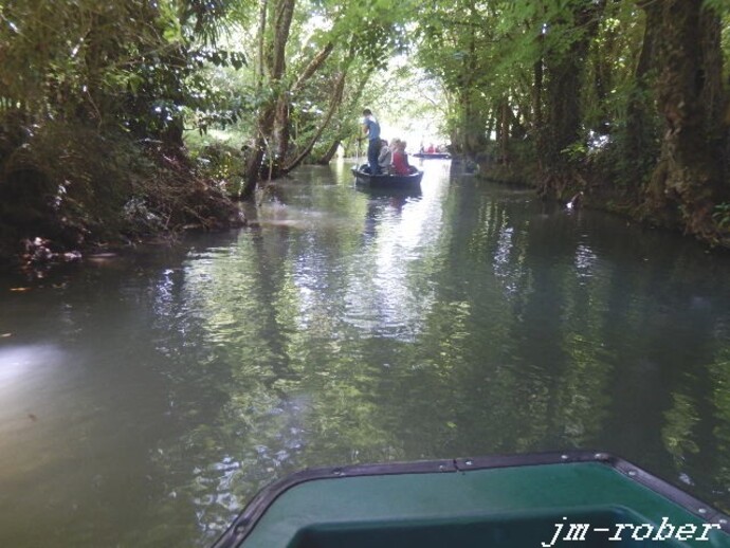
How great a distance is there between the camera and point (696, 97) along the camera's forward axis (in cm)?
891

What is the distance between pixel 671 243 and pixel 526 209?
16.0ft

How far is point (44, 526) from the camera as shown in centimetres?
256

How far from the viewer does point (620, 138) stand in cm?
1252

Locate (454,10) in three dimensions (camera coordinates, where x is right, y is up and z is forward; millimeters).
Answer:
(2548, 7524, 16031)

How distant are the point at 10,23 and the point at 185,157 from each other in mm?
5291

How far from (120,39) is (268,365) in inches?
174

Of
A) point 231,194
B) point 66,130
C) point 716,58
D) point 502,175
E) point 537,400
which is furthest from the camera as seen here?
point 502,175

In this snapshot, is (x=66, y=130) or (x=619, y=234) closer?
(x=66, y=130)

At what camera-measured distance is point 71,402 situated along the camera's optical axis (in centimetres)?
367

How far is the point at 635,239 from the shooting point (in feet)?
32.9

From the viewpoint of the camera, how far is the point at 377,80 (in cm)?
2995

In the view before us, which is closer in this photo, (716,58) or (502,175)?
(716,58)

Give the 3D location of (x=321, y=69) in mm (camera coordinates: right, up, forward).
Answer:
(-1488, 6938, 19062)

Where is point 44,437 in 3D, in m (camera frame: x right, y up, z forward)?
(-1.85, -0.95, 3.26)

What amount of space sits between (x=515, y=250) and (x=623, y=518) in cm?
750

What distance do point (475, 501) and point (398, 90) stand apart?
30591mm

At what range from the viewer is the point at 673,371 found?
4387 mm

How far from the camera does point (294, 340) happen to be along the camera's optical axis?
4844 millimetres

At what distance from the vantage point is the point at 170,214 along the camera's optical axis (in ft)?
30.3

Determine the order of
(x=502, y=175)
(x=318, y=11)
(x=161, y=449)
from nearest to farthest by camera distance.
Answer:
(x=161, y=449), (x=318, y=11), (x=502, y=175)

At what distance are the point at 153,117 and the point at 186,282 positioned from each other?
340cm
